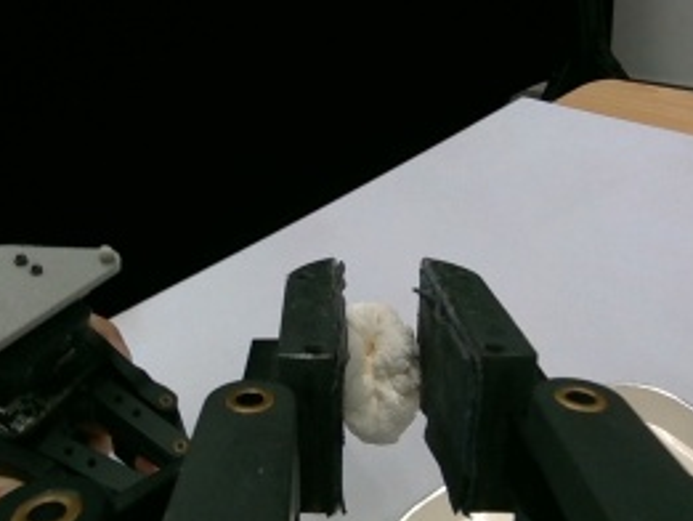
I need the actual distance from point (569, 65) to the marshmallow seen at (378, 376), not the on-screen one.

1301 mm

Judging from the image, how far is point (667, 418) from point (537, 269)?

141 mm

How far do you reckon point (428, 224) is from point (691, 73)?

977 mm

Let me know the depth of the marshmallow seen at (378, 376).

88 mm

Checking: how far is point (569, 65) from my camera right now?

1227 mm

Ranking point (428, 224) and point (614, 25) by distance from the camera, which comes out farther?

point (614, 25)

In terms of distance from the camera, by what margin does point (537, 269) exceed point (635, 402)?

115 mm

